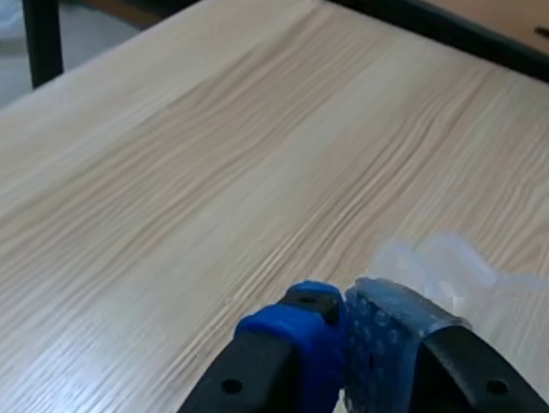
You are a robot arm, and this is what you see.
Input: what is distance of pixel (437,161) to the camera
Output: 18.0 inches
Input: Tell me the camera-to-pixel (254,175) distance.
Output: 16.6 inches
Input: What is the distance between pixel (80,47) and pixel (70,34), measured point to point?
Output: 3.0 inches
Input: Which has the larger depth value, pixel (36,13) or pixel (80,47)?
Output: pixel (80,47)
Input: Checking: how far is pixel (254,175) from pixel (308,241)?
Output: 2.5 inches
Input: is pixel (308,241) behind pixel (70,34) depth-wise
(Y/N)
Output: N
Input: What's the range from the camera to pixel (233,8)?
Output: 23.3 inches
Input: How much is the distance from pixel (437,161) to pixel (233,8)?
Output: 9.3 inches
